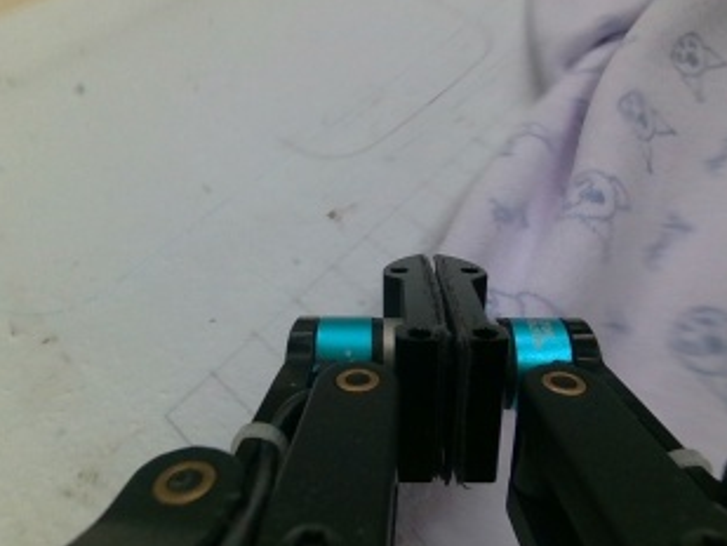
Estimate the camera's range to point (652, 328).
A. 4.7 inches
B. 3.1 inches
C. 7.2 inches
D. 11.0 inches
C
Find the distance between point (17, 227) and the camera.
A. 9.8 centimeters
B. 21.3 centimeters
B
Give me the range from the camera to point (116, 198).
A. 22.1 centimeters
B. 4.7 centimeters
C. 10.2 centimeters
A
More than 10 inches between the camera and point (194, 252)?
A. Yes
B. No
B
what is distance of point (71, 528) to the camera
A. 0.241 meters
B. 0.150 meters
B
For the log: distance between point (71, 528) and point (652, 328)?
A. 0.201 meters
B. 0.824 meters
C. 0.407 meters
A
